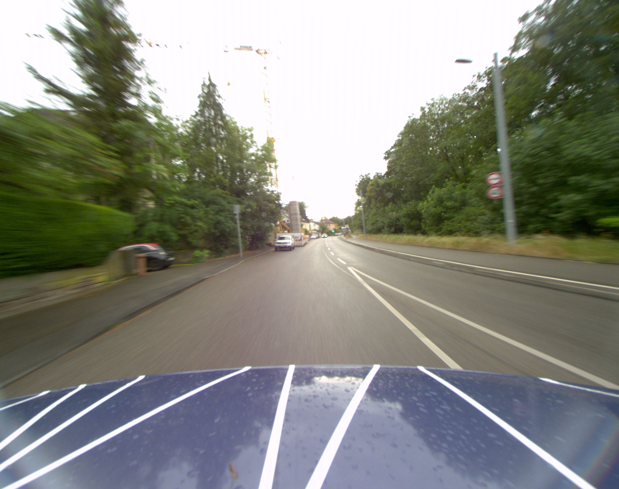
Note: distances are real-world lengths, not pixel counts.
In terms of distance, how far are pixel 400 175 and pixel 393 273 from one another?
1218 inches

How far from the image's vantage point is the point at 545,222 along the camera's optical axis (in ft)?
42.5

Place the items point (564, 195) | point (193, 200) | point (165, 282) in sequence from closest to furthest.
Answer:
point (165, 282) < point (564, 195) < point (193, 200)

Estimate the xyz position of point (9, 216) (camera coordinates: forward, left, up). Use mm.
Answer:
(4595, 6061, 553)

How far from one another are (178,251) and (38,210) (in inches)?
380

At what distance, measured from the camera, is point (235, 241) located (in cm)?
2111

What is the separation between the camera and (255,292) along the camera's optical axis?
25.0 ft

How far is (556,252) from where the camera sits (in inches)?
378

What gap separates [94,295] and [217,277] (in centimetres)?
429

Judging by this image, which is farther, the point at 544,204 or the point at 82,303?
the point at 544,204

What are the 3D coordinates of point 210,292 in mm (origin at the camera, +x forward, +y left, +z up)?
(7714, 3167, -1508)

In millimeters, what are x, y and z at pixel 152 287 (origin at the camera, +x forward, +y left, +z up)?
(8025, 5273, -1445)

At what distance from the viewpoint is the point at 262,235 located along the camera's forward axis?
29470mm

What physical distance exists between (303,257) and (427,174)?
64.9 ft

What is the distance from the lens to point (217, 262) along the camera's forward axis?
15.2 m

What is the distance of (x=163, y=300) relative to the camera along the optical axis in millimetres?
6390

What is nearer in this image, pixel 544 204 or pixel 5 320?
pixel 5 320

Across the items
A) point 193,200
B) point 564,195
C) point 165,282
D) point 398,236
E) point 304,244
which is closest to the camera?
point 165,282

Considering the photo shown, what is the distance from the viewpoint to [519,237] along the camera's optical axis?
1215 cm

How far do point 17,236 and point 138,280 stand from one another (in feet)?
16.8

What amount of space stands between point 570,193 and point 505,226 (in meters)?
2.63

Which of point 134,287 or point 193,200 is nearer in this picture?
point 134,287

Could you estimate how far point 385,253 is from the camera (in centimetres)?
1769
